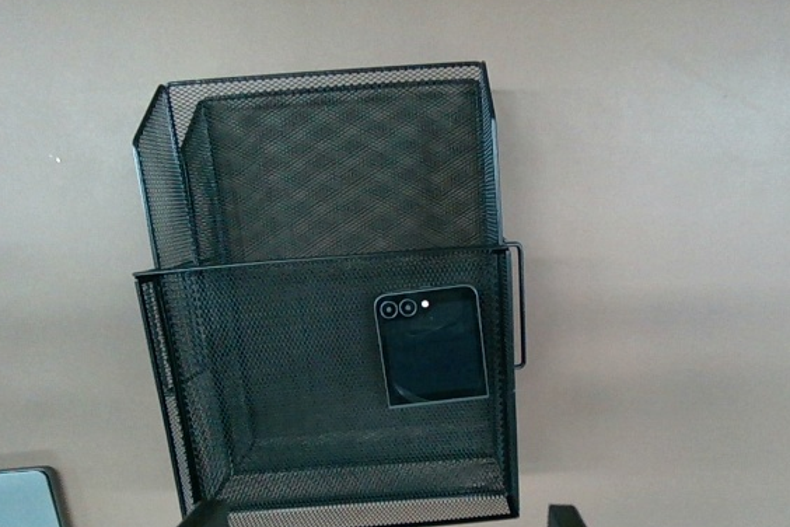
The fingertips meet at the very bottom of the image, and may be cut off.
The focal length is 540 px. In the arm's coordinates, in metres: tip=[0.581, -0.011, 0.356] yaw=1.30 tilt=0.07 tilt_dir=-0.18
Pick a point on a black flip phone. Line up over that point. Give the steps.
Black flip phone: pixel (429, 344)
Going straight down, the gripper lands at: (408, 349)
Error right in the image ≈ 0.014 m
Error up in the image ≈ 0.004 m
Image right, in the arm's axes = (cos(yaw), sin(yaw)) = (cos(1.30), sin(1.30)) = (0.267, 0.964)
Image up, in the arm's axes = (-sin(yaw), cos(yaw)) = (-0.964, 0.267)
Move = error right * image right + error up * image up = 0.014 * (0.267, 0.964) + 0.004 * (-0.964, 0.267) = (0.000, 0.015) m
Goal = tip + move = (0.581, -0.011) + (0.000, 0.015) = (0.581, 0.004) m
Distance to move = sqrt(0.000^2 + 0.015^2) = 0.015 m
Already lined up (within 0.02 m)? 0.015 < 0.02, so yes
